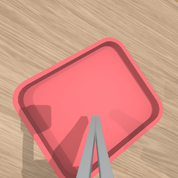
the tray at x=84, y=95 observed depth = 20.5 cm
point x=4, y=37 camera depth = 20.8 cm
lens-to-point x=137, y=36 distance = 23.8 cm
